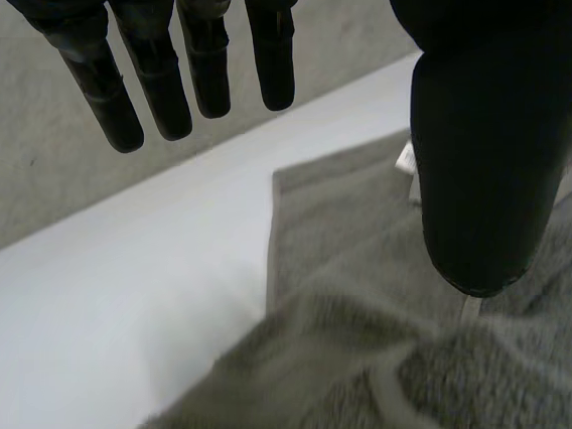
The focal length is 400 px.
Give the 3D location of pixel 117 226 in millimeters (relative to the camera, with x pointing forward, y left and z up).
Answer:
(519, 224, -15)

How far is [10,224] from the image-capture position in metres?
0.597

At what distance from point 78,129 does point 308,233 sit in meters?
0.455

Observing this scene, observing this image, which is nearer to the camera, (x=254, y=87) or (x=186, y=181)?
(x=186, y=181)

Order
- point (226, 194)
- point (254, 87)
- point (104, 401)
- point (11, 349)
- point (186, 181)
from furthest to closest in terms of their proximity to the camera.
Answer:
point (254, 87)
point (186, 181)
point (226, 194)
point (11, 349)
point (104, 401)

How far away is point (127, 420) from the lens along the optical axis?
232mm

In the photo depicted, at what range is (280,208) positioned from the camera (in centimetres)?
40.7

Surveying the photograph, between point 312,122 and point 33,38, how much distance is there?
428mm

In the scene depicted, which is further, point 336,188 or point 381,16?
point 381,16

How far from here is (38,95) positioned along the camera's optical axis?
1.868 feet

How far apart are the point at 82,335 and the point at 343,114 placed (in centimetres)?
49.3

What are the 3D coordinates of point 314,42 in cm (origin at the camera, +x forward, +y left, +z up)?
(77.3, -5.6, 33.5)

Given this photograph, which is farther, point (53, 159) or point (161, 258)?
point (53, 159)

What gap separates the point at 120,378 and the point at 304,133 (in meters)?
0.452

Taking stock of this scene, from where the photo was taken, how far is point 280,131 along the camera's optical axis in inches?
26.66

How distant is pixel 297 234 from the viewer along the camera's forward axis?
1.170 feet

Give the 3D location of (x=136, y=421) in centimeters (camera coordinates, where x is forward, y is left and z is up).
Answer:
(22.9, 8.8, -12.3)

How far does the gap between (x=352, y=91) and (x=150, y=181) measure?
414mm

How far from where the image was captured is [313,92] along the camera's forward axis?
2.632 feet

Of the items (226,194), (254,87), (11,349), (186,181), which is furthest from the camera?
(254,87)

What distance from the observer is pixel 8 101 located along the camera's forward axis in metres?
0.553

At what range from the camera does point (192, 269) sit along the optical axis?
362 millimetres

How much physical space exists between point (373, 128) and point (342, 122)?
7.7 cm
